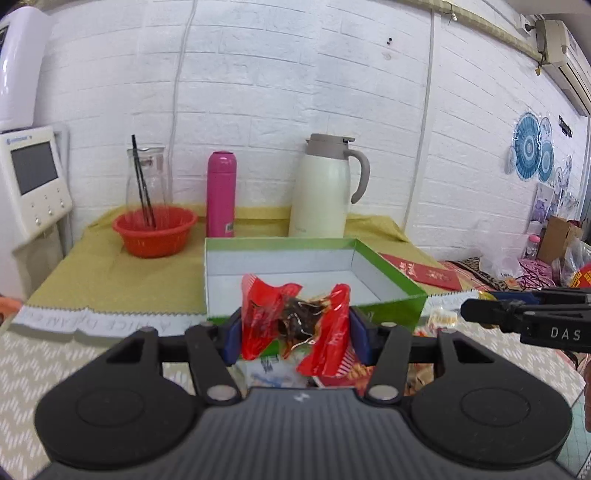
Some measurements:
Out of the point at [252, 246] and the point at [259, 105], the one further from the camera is the point at [259, 105].
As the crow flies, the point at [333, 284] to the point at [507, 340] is 33.5 centimetres.
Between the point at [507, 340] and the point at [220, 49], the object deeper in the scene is the point at [220, 49].
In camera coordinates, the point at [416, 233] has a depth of 85.3 centimetres.
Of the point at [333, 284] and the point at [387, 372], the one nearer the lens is the point at [387, 372].
